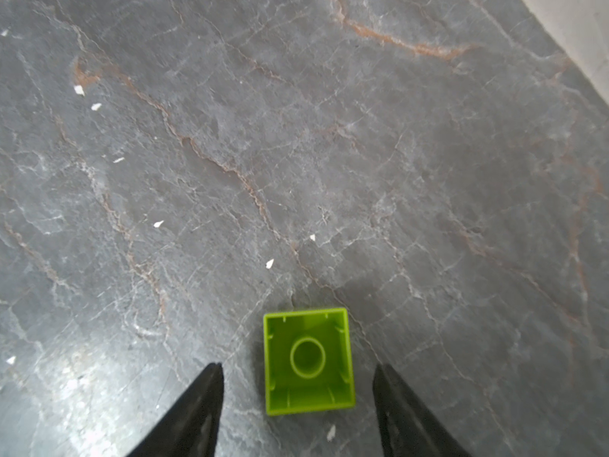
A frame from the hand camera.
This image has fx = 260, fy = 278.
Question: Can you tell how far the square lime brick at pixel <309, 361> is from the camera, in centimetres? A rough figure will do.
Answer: 10

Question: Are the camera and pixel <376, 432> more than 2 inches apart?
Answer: yes

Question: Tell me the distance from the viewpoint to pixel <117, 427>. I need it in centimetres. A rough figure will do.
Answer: 10

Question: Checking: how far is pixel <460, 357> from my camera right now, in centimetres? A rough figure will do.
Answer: 12

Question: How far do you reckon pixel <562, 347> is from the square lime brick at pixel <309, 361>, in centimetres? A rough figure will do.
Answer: 12

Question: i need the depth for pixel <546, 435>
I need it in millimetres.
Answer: 112

